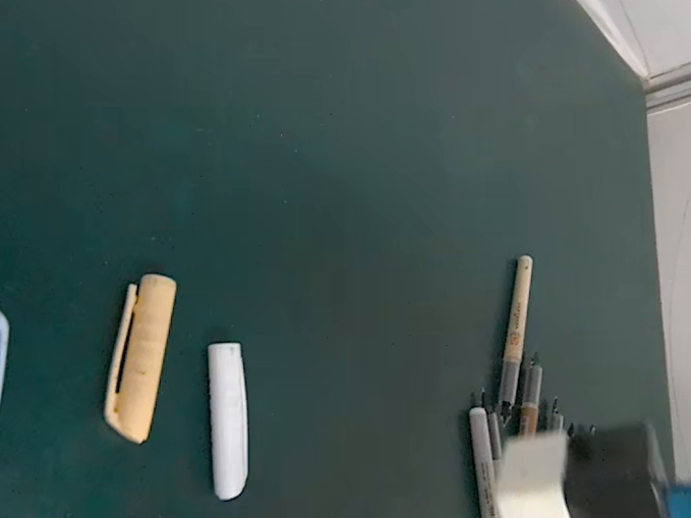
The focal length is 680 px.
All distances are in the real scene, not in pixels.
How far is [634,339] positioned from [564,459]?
0.53m

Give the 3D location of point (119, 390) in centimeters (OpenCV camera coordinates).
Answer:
(-8.2, 4.5, 25.1)

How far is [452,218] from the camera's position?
44.9cm

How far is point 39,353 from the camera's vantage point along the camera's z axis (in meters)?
0.24

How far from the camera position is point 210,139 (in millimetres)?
309

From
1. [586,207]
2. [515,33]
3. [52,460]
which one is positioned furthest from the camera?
[586,207]

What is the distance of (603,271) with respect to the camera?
2.070 feet

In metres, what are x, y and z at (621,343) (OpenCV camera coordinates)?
(0.261, 0.075, 0.635)

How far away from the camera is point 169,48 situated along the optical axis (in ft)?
0.99

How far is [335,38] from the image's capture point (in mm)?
388

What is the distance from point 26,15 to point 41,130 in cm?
3.9

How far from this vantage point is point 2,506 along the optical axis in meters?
0.22

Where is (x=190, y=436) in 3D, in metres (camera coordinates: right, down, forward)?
(-0.062, 0.067, 0.275)

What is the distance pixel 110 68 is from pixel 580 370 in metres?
0.43

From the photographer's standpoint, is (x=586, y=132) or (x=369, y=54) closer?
(x=369, y=54)

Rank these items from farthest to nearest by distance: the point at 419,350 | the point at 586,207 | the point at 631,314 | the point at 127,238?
the point at 631,314 > the point at 586,207 > the point at 419,350 > the point at 127,238

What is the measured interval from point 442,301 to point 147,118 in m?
0.21

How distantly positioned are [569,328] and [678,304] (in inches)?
12.01

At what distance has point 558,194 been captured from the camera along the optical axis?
22.83 inches

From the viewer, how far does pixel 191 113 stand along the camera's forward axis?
1.000 feet

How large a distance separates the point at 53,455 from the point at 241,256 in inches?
4.47

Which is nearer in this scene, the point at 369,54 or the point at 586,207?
the point at 369,54

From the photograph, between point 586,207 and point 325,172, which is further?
point 586,207
